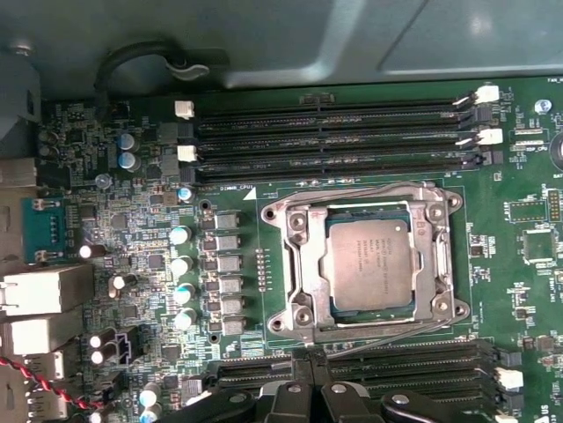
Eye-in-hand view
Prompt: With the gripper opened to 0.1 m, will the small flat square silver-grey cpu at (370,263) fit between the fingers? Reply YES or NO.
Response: YES.

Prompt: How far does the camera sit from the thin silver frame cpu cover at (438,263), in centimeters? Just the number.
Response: 17.3

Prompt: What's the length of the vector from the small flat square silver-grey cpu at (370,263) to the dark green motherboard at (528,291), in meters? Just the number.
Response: 0.088

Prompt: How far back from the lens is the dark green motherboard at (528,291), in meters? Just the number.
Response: 0.180

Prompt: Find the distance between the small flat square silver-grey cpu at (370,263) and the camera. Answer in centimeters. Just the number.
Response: 16.9

